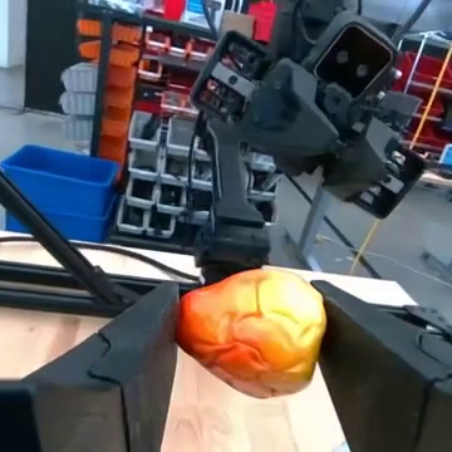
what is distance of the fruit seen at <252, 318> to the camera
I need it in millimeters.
about 85 mm
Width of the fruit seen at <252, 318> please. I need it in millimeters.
about 32 mm
